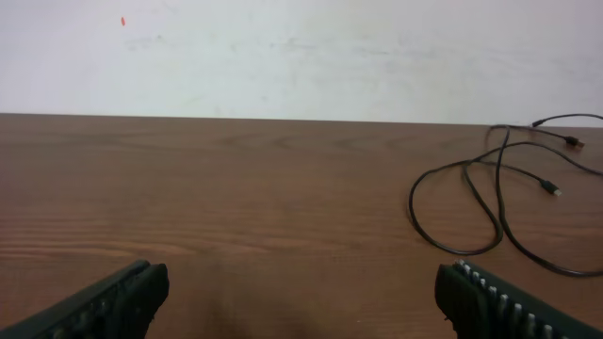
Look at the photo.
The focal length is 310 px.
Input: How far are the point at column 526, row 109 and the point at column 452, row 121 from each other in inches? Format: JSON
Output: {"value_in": 6.8}
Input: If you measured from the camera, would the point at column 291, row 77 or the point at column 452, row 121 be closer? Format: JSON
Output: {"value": "point at column 291, row 77"}
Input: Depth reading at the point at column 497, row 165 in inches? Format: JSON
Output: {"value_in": 20.0}
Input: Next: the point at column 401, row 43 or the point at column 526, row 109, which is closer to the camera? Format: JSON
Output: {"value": "point at column 401, row 43"}
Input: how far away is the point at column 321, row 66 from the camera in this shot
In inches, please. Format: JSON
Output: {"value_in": 22.3}
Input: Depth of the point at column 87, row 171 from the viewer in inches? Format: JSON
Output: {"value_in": 16.4}
